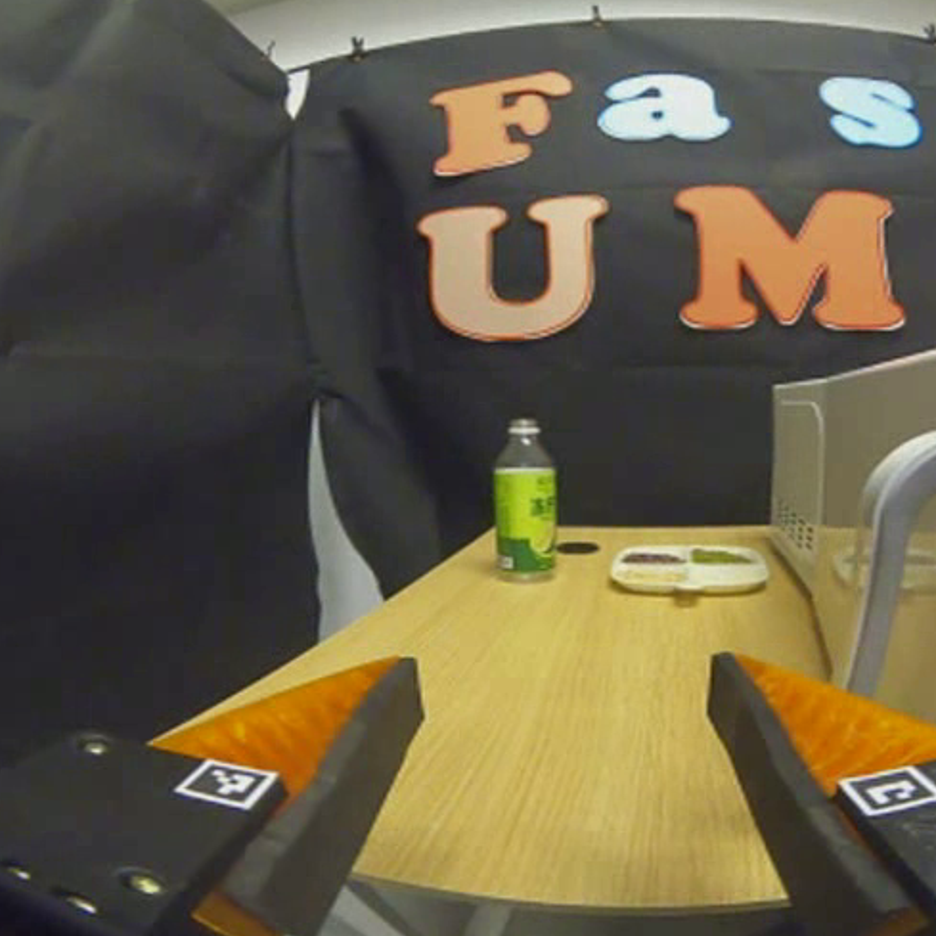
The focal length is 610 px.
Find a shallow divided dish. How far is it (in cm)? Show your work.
Position in the image: (688, 567)
Opposite edges: (611, 570), (768, 570)
Span in the image = 768 - 611 = 157 px
True span ≈ 16.6 cm
Distance from the camera = focal length × true span / span in the image = 610 × 16.6 / 157 = 64.5 cm
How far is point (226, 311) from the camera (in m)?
0.89
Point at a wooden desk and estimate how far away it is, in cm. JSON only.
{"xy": [569, 703], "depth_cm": 34.1}
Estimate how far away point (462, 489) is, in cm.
106.6
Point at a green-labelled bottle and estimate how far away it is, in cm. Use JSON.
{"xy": [525, 500], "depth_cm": 62.0}
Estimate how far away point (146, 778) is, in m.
0.07
